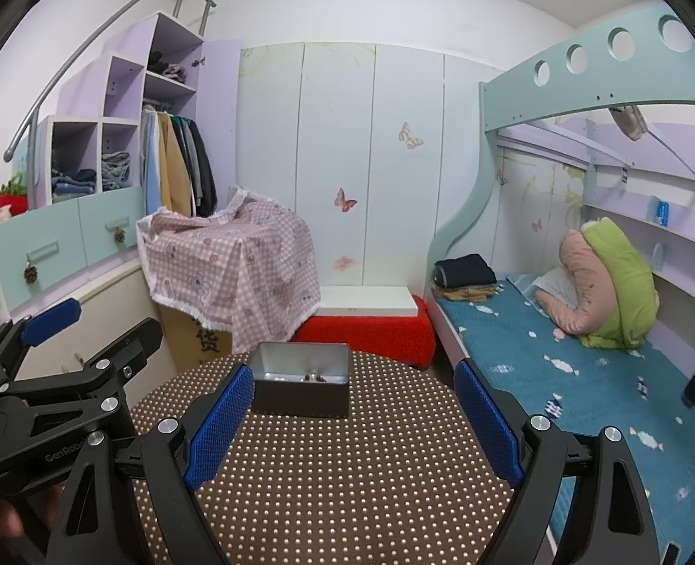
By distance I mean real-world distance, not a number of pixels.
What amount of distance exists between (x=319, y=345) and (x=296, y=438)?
0.497 feet

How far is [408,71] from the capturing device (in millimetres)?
1271

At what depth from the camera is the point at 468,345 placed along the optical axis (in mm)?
1059

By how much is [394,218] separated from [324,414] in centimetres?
136.8

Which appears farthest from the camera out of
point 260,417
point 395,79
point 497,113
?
point 395,79

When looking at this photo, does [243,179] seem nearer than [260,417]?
No

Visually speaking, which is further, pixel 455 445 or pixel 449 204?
pixel 449 204

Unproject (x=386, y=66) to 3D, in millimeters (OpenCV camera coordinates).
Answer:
(214, -1214, 1266)

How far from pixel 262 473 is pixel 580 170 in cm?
225.8

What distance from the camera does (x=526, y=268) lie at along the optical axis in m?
1.65

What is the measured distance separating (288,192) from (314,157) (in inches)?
9.89

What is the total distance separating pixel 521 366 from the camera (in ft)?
2.94

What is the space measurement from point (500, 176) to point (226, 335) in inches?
65.76

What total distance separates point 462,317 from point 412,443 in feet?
3.41

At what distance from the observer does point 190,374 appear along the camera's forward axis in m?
0.44

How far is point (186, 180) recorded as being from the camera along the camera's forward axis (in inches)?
44.75

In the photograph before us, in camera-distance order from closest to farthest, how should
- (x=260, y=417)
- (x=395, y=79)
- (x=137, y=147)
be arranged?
(x=260, y=417)
(x=137, y=147)
(x=395, y=79)

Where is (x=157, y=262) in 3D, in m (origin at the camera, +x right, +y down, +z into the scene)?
(-0.710, -0.081, 0.898)

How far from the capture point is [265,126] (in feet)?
4.59

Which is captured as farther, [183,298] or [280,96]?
[280,96]

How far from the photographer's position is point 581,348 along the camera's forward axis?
94.5 centimetres

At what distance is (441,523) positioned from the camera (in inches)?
8.32

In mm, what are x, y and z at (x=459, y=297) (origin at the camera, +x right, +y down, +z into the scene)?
(580, 73, 1404)
